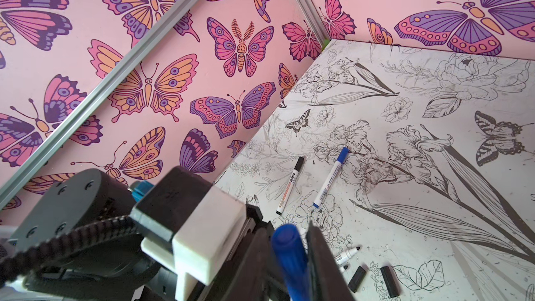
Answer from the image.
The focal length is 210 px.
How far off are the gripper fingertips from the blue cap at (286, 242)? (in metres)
0.018 m, roughly.

